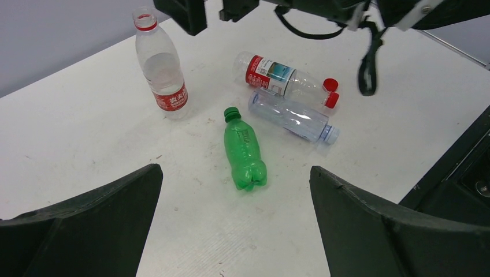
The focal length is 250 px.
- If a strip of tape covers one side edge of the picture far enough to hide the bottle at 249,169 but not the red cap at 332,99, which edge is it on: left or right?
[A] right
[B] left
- [B]
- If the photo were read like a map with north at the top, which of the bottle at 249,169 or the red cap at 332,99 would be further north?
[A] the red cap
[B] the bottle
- [A]
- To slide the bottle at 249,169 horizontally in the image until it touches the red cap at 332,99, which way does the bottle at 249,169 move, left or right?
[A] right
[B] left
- [A]
